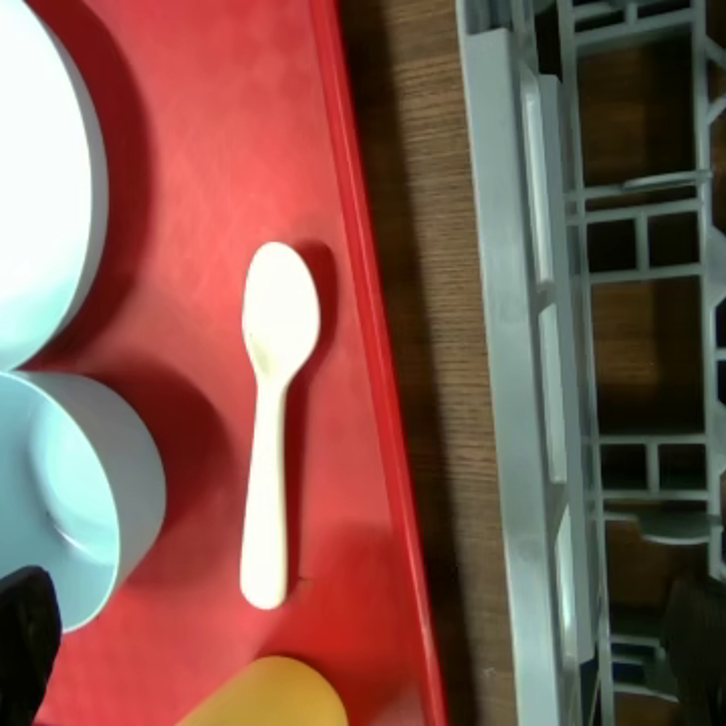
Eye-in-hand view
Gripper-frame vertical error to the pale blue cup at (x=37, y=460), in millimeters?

109 down

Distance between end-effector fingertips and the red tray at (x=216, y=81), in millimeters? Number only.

224

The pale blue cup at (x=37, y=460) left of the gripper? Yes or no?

yes

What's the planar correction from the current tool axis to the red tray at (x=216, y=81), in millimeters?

58 left, 65 up

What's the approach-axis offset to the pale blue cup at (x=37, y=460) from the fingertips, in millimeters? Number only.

202

